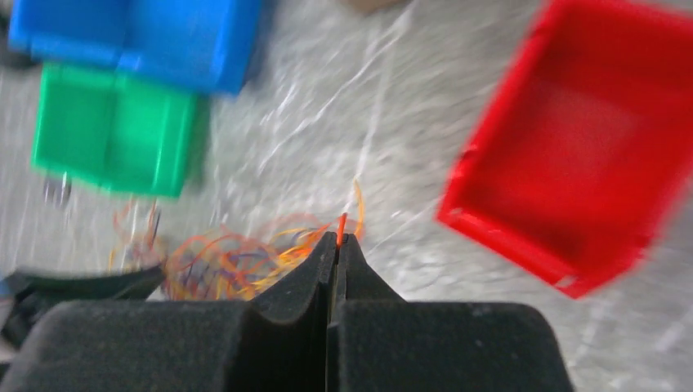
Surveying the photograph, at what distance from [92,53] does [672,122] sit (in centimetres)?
48.5

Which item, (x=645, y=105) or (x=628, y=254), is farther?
(x=645, y=105)

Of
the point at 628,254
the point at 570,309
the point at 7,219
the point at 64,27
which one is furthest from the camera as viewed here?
the point at 7,219

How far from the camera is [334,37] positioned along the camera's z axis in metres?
0.360

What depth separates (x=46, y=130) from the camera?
41.2cm

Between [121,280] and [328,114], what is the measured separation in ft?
0.820

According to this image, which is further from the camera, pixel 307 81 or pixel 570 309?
pixel 307 81

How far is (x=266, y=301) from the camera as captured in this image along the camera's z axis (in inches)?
2.98

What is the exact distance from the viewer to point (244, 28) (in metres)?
0.357

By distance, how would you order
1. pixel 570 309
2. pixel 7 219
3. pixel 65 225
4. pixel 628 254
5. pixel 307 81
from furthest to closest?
pixel 7 219 > pixel 65 225 > pixel 307 81 > pixel 570 309 > pixel 628 254

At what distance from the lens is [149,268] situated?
0.348 metres

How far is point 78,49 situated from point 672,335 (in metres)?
0.557

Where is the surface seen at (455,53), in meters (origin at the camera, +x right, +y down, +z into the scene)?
(0.092, -0.126, 0.317)

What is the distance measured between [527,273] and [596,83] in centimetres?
16.1

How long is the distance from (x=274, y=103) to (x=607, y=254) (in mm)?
326

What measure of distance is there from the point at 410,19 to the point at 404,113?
0.088 meters

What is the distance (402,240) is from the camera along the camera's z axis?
1.098ft

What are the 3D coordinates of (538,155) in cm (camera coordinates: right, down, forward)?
(15.4, -3.2, 29.2)

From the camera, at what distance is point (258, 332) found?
0.038 meters

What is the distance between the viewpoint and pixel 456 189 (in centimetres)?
25.2

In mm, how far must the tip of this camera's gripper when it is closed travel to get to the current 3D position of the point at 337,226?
210

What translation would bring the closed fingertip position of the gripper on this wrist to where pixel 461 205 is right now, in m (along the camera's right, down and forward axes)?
(0.099, -0.009, 0.157)

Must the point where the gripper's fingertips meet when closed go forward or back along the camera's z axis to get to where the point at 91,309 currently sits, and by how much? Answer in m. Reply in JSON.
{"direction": "back", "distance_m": 0.116}

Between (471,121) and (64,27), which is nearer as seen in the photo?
(471,121)

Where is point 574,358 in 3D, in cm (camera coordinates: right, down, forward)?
(17.9, 13.3, 28.4)

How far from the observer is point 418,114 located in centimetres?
32.9

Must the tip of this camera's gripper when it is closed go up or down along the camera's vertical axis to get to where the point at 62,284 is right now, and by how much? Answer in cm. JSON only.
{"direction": "down", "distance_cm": 5.4}
